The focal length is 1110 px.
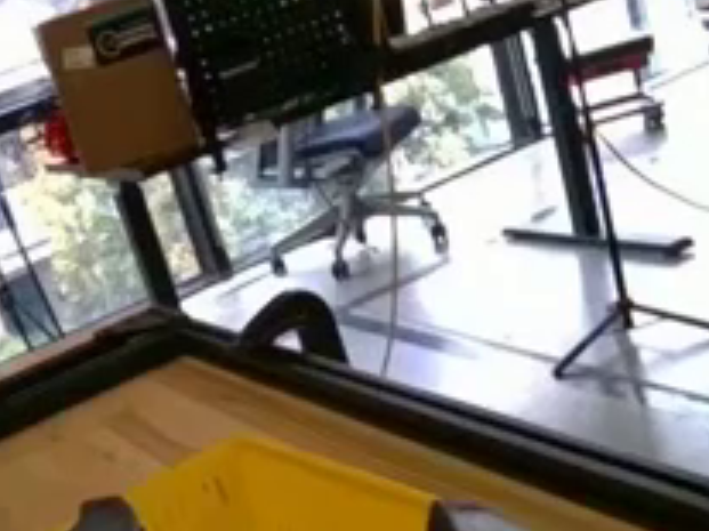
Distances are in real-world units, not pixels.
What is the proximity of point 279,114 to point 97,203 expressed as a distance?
1283 mm

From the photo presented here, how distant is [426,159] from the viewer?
14.498 ft

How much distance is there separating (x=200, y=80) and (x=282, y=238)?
1686mm

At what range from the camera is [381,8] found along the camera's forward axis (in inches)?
107.76

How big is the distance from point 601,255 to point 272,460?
10.096 feet

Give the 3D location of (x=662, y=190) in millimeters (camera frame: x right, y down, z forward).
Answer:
(990, -238, 3861)

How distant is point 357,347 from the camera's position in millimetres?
3271

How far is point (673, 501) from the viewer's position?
443mm

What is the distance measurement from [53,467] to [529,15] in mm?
2502

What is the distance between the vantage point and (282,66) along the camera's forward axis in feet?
8.414

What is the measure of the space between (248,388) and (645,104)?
4.057m

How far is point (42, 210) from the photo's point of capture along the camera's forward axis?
3.569 meters

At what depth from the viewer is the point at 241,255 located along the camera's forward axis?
13.260 ft

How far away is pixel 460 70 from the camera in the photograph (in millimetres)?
4488

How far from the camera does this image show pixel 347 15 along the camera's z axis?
104.38 inches

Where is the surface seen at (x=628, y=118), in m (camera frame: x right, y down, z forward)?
(1.074, -0.580, 4.733)

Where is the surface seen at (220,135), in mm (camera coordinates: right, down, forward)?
(-307, -289, 2507)

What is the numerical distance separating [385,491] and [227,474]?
10.0cm
